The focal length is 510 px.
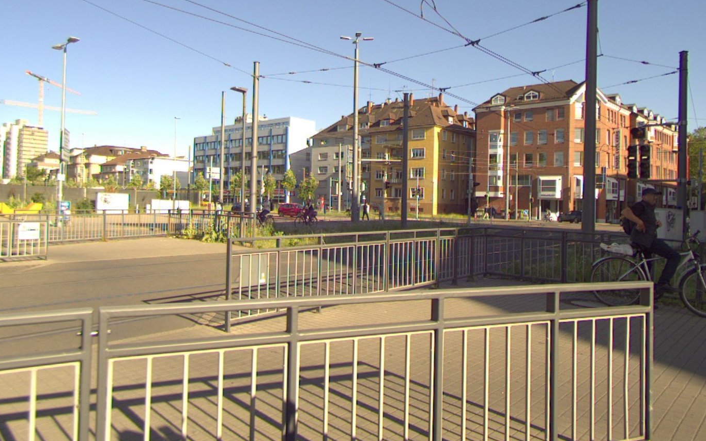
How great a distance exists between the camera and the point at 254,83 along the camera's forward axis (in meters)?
18.9

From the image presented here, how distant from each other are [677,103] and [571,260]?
32.3 feet

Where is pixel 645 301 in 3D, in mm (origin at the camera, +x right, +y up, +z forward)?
(4178, -1100, 7746)

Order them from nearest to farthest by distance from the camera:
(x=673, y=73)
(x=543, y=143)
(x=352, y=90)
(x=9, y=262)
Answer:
(x=9, y=262)
(x=673, y=73)
(x=352, y=90)
(x=543, y=143)

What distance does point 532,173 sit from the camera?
257 ft

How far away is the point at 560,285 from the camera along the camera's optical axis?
29.3 ft

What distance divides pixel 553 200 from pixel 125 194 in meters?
60.5

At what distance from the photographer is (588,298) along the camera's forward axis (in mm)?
8097

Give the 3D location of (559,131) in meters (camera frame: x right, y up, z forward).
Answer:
(29.80, 12.42, 75.70)

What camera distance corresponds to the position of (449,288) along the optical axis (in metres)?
8.38

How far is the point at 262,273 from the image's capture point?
18.4 feet

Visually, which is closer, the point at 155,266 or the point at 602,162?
the point at 155,266

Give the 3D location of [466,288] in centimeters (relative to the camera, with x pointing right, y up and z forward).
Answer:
(179, -102, 833)

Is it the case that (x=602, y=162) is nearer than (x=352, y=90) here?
No

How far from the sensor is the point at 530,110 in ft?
256

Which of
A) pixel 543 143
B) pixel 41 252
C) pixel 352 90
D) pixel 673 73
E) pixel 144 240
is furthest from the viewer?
pixel 543 143

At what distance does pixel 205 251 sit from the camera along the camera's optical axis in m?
12.9

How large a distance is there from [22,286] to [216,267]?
3.59m

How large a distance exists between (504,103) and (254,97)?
68.4m

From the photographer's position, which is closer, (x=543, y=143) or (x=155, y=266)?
(x=155, y=266)

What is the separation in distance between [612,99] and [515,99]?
50.9ft

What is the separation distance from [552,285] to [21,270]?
966 cm

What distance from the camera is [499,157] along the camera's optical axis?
8123 cm
